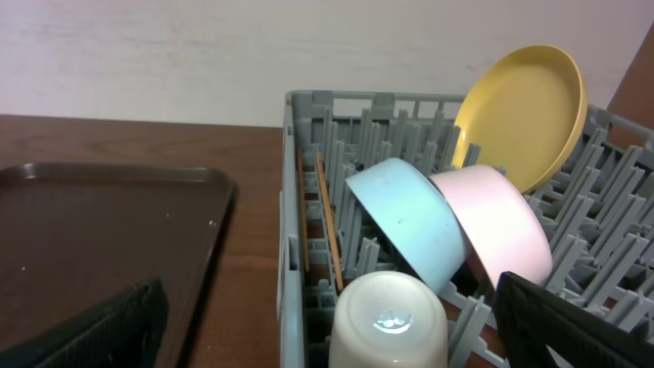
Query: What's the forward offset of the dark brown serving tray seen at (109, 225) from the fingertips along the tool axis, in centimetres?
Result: 22.7 centimetres
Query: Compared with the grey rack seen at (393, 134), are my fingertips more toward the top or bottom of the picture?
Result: bottom
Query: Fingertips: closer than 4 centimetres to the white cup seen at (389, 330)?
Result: nope
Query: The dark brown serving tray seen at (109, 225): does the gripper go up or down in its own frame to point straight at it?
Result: down
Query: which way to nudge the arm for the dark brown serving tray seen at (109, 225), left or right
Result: left
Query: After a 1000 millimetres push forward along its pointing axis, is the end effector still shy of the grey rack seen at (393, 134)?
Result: nope
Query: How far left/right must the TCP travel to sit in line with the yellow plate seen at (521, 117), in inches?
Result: 8.9 inches right
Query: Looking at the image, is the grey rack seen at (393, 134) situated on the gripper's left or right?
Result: right
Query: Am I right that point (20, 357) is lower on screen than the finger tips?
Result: yep
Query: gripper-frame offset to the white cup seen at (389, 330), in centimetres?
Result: 3.2 centimetres right, then 6.0 centimetres down, then 4.3 centimetres forward
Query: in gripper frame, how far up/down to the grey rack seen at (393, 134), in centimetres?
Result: 7.1 centimetres down
